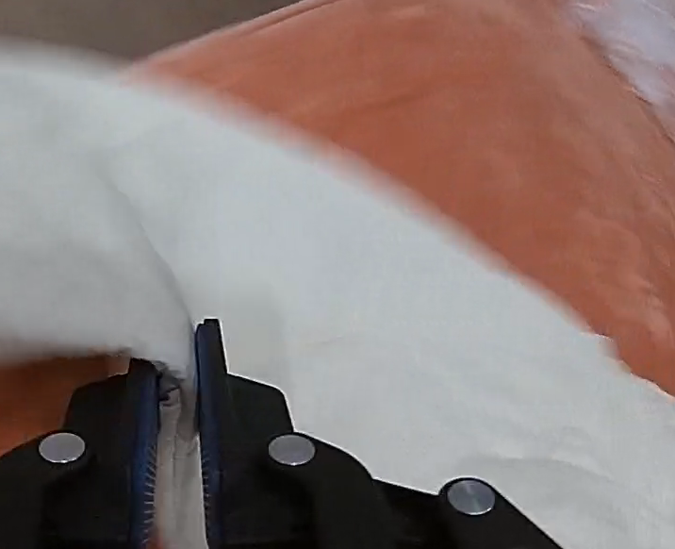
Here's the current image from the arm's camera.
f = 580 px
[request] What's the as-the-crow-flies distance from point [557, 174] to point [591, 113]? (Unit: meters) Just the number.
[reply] 0.243
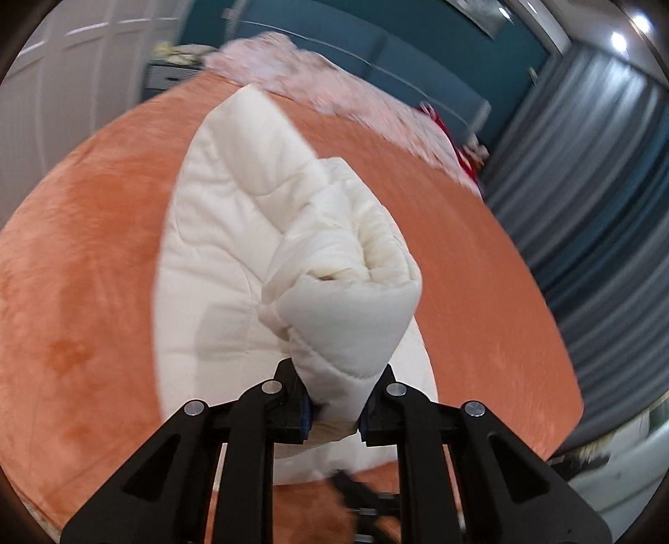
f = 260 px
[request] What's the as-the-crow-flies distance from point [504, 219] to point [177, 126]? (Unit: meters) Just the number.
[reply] 2.099
